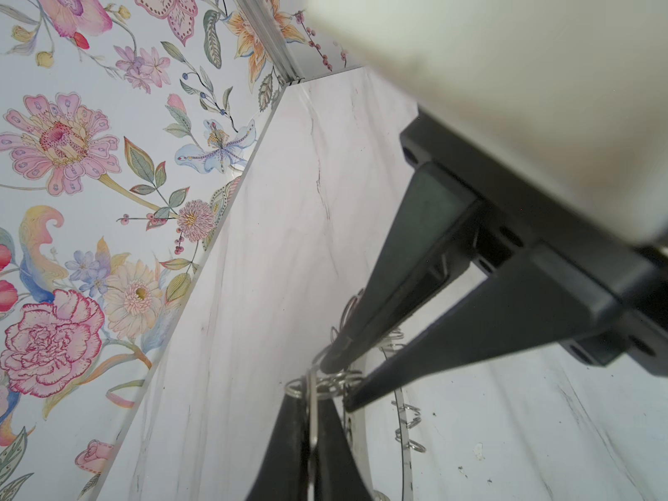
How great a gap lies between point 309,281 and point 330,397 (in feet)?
1.206

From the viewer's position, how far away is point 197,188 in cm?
61.0

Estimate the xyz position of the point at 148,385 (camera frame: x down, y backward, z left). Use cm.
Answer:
(25.5, -53.8, 37.7)

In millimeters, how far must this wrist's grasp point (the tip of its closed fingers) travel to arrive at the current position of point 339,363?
19

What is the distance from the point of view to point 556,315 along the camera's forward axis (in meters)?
0.071

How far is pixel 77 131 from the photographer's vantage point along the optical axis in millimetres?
417

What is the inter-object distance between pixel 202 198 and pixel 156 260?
0.165 metres

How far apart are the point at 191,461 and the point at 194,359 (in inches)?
5.66

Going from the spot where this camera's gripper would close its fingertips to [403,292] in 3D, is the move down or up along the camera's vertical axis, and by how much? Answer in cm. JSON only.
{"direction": "up", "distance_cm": 3.6}

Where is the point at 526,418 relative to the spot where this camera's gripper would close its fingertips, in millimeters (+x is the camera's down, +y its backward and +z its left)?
(100, -195, -190)

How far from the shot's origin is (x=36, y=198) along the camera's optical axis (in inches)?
15.22

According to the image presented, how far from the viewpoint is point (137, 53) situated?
0.476m

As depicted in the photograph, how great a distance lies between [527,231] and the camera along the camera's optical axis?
7.6 cm

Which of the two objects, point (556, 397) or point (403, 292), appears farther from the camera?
point (556, 397)

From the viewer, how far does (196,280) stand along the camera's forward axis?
60.7cm

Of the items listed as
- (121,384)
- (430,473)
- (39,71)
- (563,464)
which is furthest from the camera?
(121,384)

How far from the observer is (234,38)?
25.11 inches

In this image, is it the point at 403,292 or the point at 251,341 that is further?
the point at 251,341

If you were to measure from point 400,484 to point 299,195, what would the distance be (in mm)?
430

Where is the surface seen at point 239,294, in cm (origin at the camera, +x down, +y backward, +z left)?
(7.6, -50.5, 17.6)

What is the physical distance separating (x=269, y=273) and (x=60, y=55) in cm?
45.6

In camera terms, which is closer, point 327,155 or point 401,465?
point 401,465

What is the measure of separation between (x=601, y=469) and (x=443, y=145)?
0.323 m

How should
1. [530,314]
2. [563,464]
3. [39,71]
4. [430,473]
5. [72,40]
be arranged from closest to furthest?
[530,314] → [563,464] → [430,473] → [39,71] → [72,40]

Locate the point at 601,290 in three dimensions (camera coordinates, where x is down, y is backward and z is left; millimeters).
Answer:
(8, -68, -58)

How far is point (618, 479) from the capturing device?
0.255 meters

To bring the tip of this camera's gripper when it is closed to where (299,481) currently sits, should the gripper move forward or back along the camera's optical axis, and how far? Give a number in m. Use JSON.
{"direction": "back", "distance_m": 0.033}
